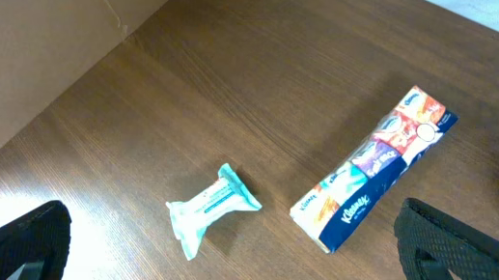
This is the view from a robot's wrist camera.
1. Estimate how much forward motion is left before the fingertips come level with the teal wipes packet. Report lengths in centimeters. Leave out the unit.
26.6
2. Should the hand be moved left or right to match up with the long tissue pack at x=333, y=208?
right
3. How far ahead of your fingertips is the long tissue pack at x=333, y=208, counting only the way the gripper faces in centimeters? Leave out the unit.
23.4
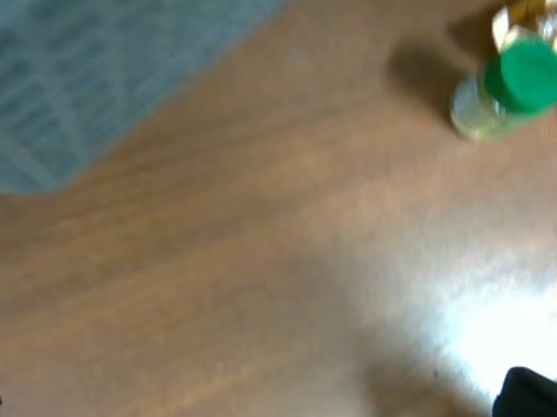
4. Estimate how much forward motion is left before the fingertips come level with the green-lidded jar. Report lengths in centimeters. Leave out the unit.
33.5
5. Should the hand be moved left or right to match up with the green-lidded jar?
right
